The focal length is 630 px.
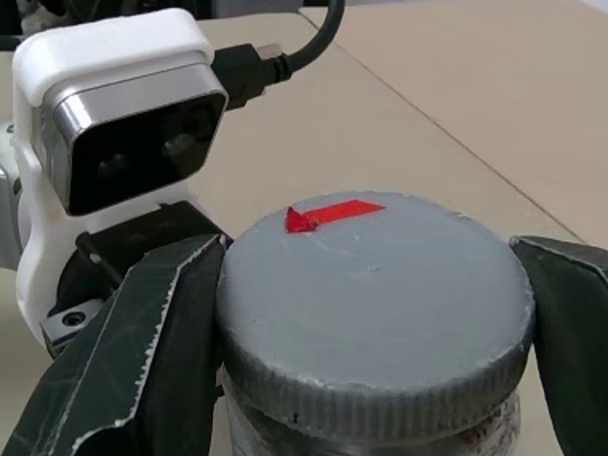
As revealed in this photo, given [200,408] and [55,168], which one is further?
[55,168]

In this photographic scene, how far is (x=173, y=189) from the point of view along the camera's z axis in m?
0.192

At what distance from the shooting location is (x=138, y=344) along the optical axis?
0.068 m

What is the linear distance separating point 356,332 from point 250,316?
0.015m

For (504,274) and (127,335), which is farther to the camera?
(504,274)

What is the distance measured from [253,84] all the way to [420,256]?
106mm

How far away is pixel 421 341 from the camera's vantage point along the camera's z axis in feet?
0.271

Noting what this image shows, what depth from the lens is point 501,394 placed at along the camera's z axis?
0.083m

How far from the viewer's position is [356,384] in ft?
0.253

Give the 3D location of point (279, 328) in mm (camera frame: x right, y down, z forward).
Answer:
(-3, 13, 85)

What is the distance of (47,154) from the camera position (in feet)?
0.503

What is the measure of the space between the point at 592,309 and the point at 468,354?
0.016m

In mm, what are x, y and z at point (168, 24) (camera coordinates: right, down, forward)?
(-33, -50, 151)

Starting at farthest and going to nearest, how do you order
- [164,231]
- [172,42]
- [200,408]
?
[164,231]
[172,42]
[200,408]

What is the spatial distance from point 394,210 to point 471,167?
380 mm

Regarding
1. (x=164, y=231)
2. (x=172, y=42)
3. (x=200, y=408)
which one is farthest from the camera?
(x=164, y=231)

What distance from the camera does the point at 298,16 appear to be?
75.1 centimetres

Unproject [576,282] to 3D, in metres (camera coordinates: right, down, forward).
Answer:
(0.036, 0.007, 0.082)

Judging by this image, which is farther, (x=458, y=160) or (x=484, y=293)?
(x=458, y=160)

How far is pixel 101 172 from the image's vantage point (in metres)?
0.155

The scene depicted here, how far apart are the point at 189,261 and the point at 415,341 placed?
0.032 meters

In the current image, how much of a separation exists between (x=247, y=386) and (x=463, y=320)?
0.030 meters

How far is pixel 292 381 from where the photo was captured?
0.259ft
